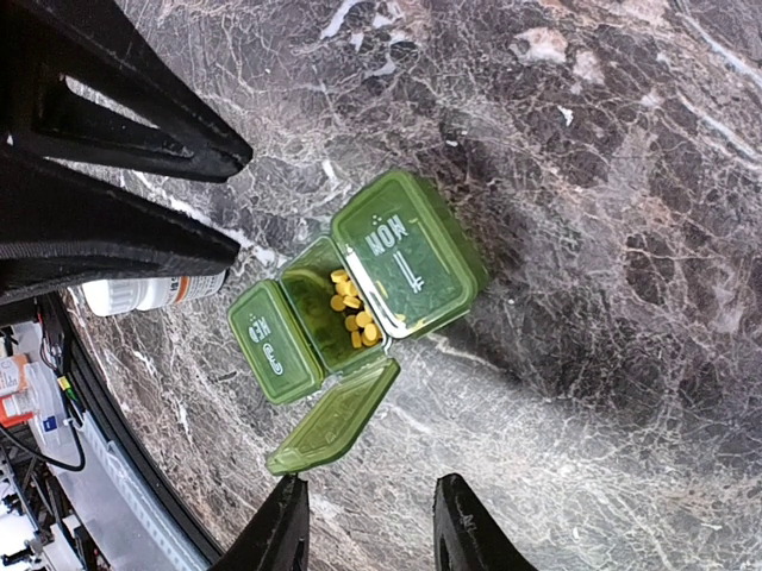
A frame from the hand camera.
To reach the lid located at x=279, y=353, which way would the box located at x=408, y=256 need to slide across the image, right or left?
left

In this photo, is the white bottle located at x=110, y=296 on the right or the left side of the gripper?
left

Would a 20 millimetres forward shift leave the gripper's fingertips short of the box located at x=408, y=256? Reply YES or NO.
YES

